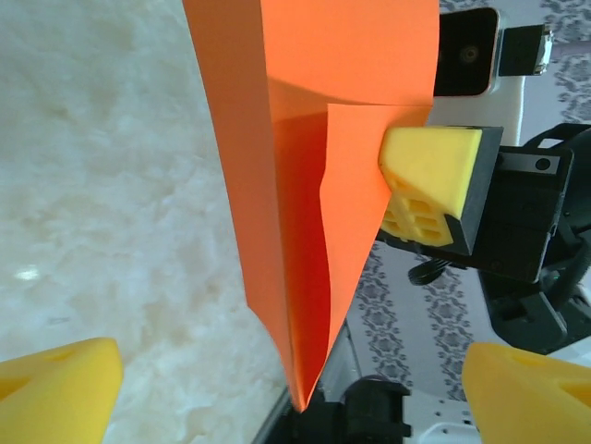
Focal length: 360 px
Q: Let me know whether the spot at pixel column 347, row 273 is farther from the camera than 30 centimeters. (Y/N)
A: N.
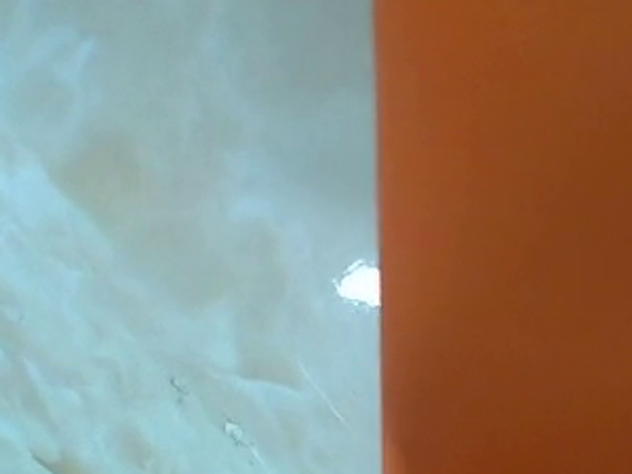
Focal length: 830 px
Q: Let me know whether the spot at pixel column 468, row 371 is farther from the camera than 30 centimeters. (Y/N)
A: N.
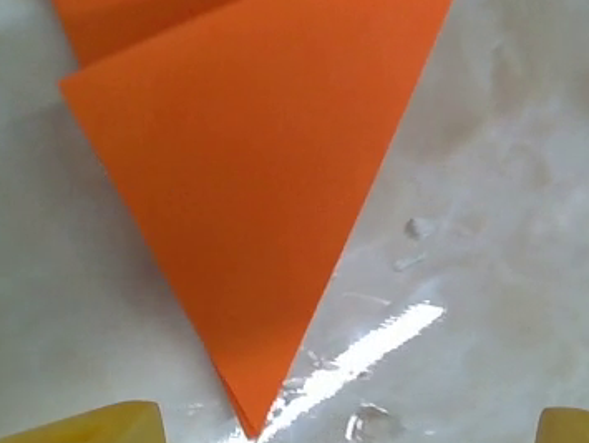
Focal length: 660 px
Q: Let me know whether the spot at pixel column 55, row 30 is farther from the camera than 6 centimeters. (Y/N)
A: Y.
